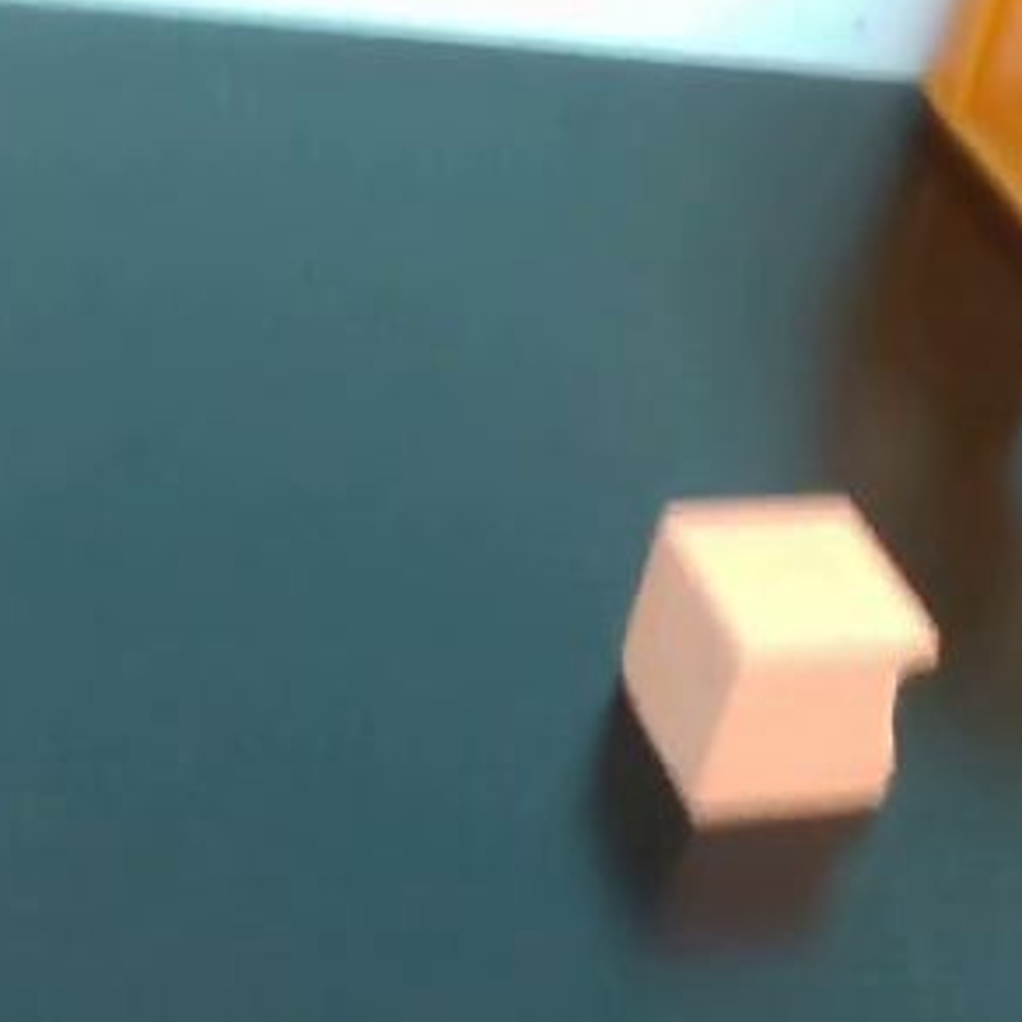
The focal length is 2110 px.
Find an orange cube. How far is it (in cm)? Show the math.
Location: (782, 631)
Edges: (773, 502), (787, 817)
Size in the image = sqrt((787 - 773)^2 + (817 - 502)^2) = 315 px
Physical size ≈ 5.4 cm
Depth = focal length * physical size / size in the image = 2110 * 5.4 / 315 = 36.2 cm
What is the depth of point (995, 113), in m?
0.599
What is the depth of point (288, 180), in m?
0.527
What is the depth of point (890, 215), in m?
0.569
